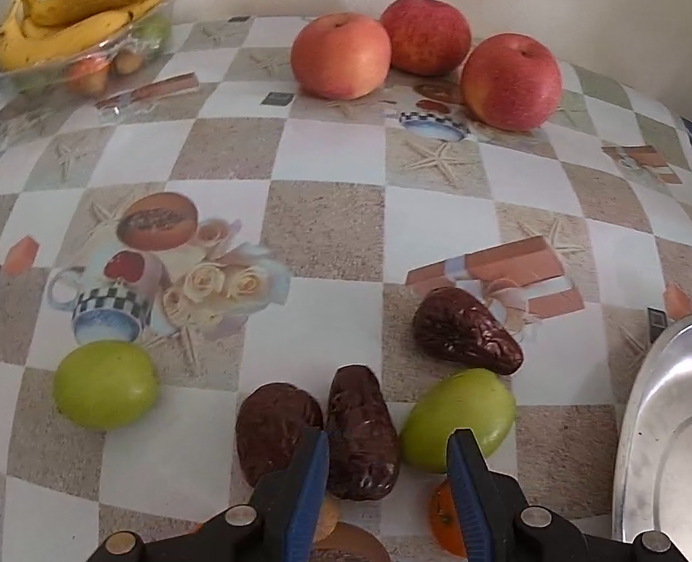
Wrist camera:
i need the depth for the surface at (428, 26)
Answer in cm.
It's about 28 centimeters away.
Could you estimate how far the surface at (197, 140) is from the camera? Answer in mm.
Approximately 255 millimeters.
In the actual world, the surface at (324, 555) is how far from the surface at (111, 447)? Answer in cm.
They're about 11 centimeters apart.
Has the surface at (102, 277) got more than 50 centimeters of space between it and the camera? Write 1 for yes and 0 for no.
0
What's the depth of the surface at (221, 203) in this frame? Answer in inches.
The depth is 9 inches.
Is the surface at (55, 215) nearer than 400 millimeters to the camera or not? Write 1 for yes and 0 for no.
1
